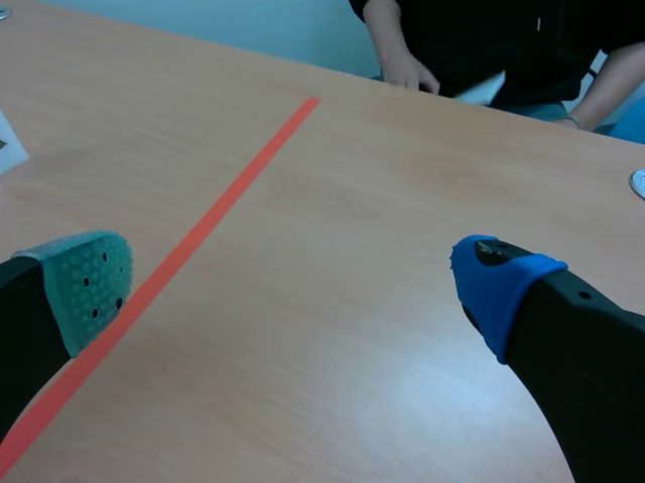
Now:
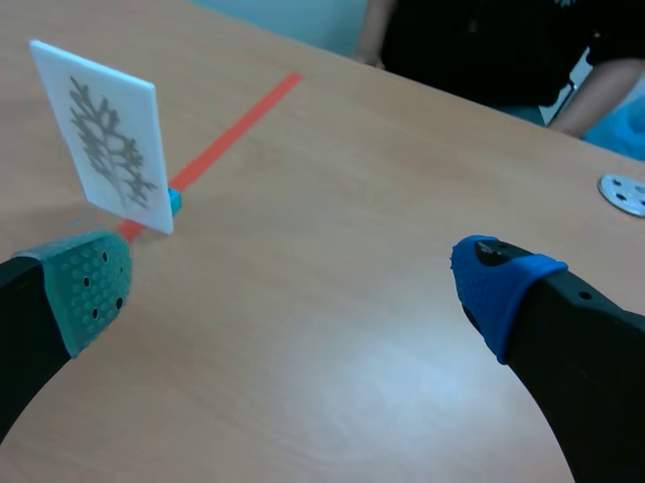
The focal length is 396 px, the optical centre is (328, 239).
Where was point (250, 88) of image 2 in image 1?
[269, 118]
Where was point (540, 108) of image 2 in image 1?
[563, 103]
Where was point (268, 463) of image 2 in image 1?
out of view
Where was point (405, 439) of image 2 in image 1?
[444, 460]
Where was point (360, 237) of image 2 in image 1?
[385, 258]
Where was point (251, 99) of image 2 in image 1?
[270, 129]
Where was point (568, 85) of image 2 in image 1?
[590, 75]
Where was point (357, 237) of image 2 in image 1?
[382, 259]
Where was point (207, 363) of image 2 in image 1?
[246, 394]
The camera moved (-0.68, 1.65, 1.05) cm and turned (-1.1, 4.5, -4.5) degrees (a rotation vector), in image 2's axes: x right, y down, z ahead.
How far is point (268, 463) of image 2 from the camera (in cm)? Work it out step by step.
Match in image 1: out of view, so can't triangulate
Depth ≈ 26.2 cm
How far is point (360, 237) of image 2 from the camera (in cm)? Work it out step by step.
Match in image 1: (385, 258)
Lens distortion: small
Corrected for the turn = (385, 258) rotated by (1.1, -4.5, 4.5) degrees = (352, 253)
Parallax in y = 253 - 237 = 16 px
Pixels from centre = 253 - 239 = 14 px
Depth = (focal length × move down - pixels from centre × move ahead) / parallax = (396 × 1.65 - 14 × 1.05) / 16 = (653.4 - 14.7) / 16 = 638.7 / 16 = 39.9 cm
